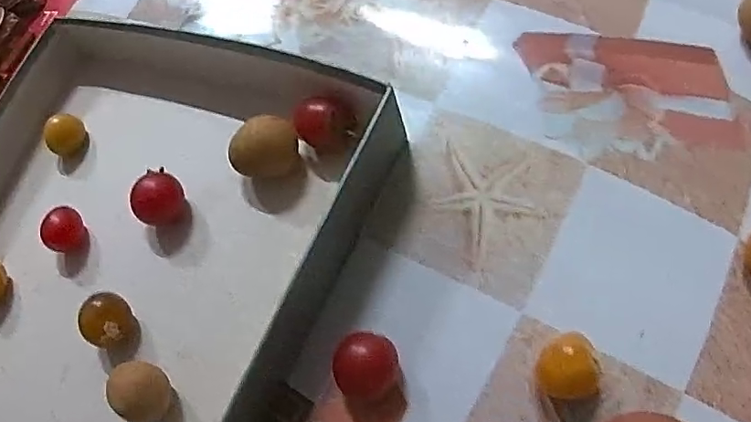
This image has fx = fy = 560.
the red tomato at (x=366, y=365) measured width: 2.2 centimetres
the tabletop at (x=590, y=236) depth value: 19.0 centimetres
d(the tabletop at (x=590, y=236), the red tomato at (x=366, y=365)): 9.4 centimetres
